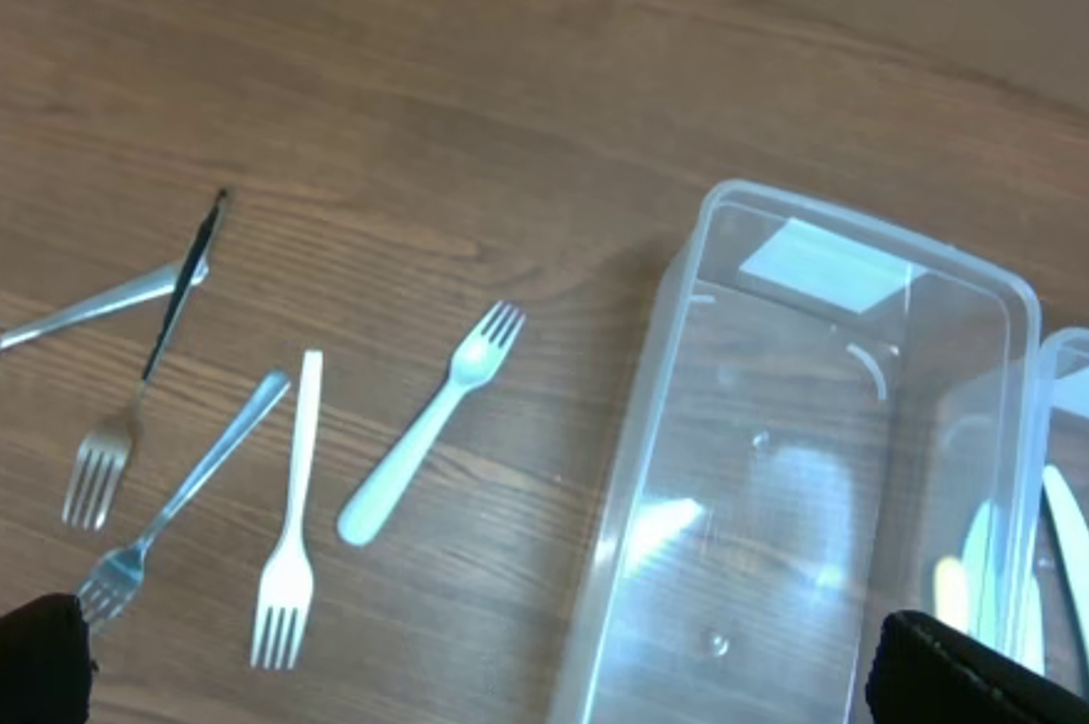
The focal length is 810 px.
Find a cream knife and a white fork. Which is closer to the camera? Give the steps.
Cream knife: pixel (1080, 556), depth ≈ 47.8 cm
White fork: pixel (286, 593), depth ≈ 41.9 cm
Compare the depths: 41.9 < 47.8
Closer: white fork
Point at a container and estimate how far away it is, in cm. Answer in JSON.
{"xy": [824, 437], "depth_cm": 48.3}
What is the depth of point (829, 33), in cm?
56.8
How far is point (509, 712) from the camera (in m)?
0.419
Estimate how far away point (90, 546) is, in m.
0.415
